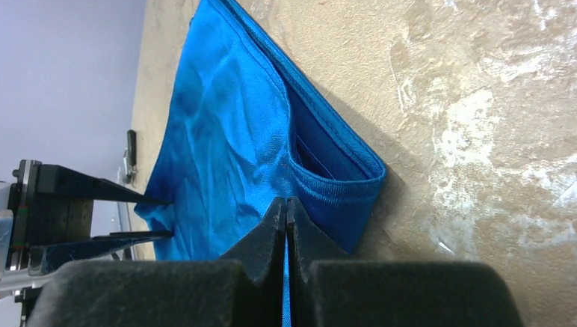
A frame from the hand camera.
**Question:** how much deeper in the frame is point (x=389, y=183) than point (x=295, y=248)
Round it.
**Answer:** 0.02 m

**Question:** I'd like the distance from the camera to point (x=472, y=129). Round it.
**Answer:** 0.09 m

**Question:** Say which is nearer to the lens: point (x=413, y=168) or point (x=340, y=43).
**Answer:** point (x=413, y=168)

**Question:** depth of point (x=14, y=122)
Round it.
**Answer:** 0.56 m

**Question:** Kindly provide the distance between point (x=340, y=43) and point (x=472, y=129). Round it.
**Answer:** 0.07 m

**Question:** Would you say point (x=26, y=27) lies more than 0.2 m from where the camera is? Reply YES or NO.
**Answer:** YES

